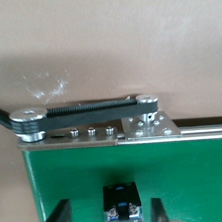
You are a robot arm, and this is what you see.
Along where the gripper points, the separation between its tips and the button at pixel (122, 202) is 0.008 m.
